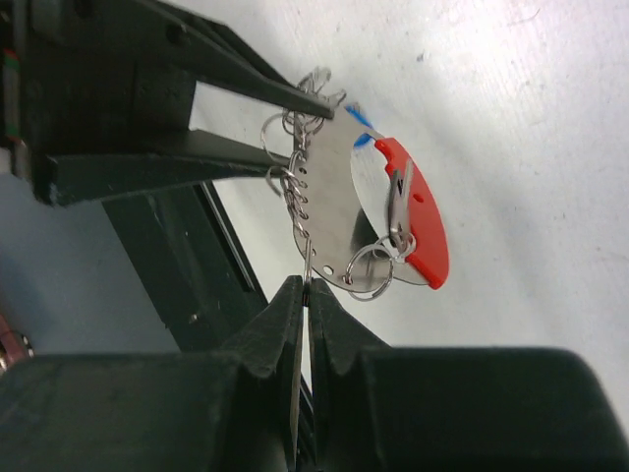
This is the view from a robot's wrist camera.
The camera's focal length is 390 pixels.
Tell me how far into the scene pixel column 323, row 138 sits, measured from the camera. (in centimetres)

About 20 cm.

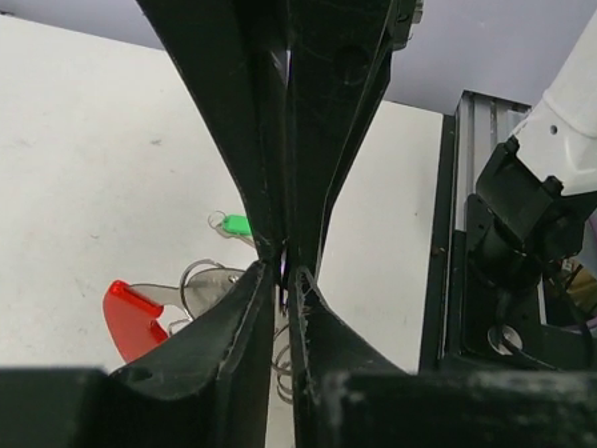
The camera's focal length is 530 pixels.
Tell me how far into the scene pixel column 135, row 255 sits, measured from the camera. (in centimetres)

About 48 cm.

